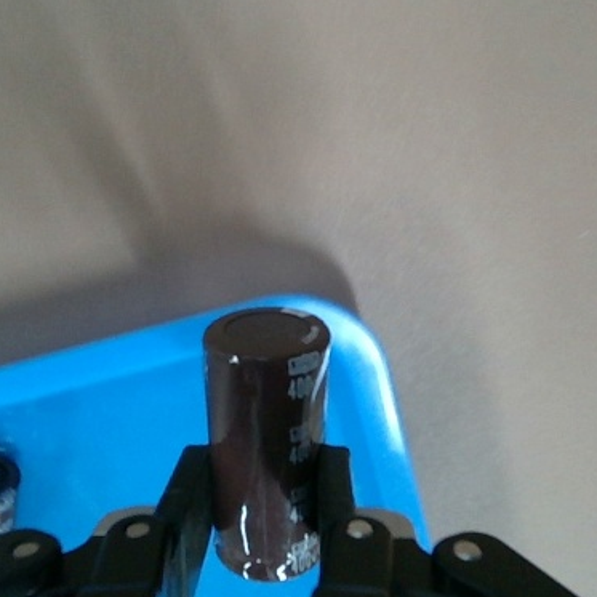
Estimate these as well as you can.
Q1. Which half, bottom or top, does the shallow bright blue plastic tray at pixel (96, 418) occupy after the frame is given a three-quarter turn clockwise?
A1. bottom

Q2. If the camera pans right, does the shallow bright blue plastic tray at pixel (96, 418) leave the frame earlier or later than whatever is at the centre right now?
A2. earlier

